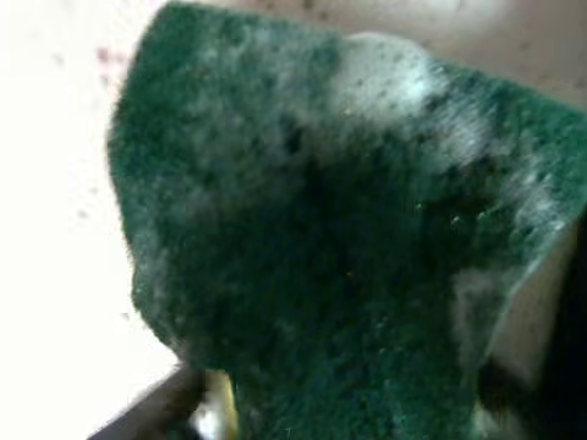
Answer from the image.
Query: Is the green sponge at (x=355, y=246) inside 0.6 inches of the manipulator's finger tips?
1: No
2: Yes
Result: 1: No
